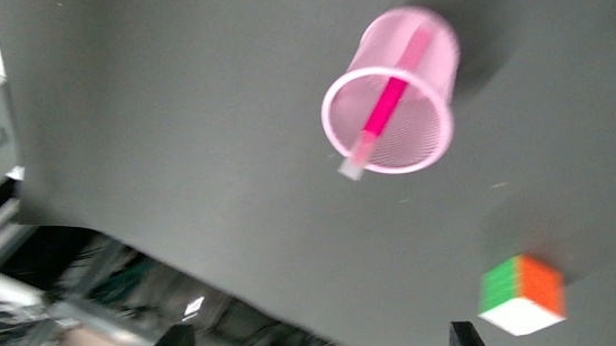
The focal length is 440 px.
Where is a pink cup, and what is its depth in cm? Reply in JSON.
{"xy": [435, 45], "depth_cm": 31.4}
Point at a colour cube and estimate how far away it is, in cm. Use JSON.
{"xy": [523, 294], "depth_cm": 47.1}
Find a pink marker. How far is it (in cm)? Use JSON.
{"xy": [385, 114], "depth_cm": 31.9}
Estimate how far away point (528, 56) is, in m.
0.340
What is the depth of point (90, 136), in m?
0.554
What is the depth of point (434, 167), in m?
0.445
